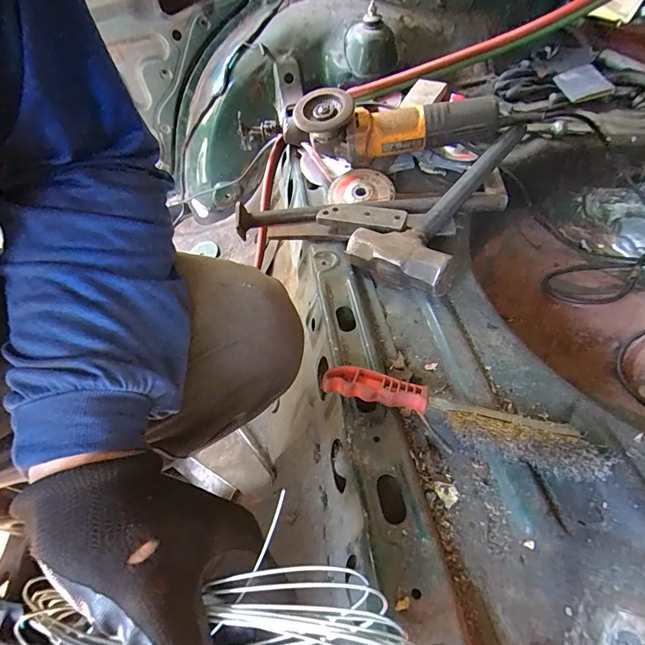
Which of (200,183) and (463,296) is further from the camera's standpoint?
(200,183)

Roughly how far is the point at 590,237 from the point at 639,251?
8.1 centimetres

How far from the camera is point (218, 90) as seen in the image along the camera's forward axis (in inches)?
34.10

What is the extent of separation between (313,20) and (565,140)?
1.801 ft

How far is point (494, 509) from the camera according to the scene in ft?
1.01

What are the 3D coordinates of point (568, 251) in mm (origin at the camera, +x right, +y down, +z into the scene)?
(430, -124, 687)

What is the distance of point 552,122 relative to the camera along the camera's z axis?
673mm

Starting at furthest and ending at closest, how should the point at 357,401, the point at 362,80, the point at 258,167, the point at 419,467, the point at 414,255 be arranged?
the point at 258,167 → the point at 362,80 → the point at 414,255 → the point at 357,401 → the point at 419,467

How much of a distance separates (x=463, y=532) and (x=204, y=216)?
38.05 inches

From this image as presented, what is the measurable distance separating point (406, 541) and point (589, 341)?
44.2 cm

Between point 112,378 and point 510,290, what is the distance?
1.960 feet

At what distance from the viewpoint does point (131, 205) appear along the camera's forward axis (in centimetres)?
27.0

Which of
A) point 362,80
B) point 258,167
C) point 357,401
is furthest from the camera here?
point 258,167

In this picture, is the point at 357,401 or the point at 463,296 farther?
the point at 463,296

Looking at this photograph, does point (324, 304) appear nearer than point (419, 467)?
No

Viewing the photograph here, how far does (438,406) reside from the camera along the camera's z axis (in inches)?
13.60

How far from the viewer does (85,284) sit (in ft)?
0.78

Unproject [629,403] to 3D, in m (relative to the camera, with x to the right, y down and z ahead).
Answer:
(0.382, 0.101, 0.488)

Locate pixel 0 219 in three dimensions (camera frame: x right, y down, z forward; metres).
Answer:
(-0.227, -0.072, 0.276)

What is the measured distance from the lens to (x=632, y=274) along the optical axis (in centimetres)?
60.2

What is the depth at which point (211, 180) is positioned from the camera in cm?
98.0

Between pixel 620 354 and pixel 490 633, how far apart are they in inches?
17.29

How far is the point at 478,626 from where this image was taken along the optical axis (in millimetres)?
262
